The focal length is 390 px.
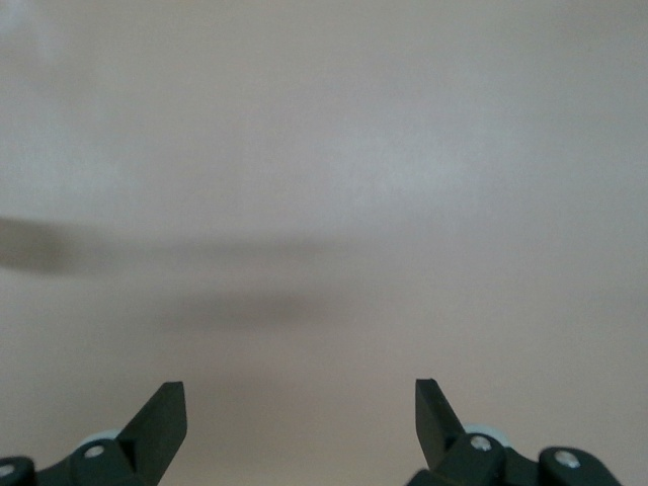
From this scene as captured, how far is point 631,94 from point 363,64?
36.8 cm

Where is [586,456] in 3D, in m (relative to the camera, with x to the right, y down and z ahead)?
(0.064, 0.052, 0.095)

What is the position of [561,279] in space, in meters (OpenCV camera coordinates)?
(0.340, 0.051, 0.563)

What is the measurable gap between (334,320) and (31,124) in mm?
523

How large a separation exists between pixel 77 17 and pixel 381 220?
510mm

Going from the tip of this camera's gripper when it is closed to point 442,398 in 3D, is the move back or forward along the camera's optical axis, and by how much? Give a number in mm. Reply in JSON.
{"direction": "back", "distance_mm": 34}

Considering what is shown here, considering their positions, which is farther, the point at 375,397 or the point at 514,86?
the point at 375,397

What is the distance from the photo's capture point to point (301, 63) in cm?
54.1

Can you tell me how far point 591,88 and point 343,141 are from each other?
0.347m

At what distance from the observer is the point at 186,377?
598 mm

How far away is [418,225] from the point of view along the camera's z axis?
22.06 inches

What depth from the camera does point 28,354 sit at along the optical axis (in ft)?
1.973

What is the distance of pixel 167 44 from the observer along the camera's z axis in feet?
1.779

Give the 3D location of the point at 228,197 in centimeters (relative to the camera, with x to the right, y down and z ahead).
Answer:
(-14.1, -6.7, 56.5)

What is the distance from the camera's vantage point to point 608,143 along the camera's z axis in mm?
539

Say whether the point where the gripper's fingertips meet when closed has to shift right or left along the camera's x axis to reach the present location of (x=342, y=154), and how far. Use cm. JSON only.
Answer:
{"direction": "right", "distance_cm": 3.4}

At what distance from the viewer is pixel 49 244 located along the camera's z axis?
580 millimetres

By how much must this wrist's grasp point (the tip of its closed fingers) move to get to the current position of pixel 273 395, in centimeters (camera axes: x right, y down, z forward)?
(-6.9, 17.0, 43.3)

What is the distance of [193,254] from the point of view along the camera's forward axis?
0.575 metres

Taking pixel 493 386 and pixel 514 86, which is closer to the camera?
pixel 514 86

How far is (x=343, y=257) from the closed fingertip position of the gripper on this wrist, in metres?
0.409

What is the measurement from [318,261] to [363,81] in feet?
0.854

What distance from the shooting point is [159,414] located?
12.6 cm

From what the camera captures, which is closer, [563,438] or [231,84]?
[231,84]

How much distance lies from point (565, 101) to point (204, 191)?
1.710 ft
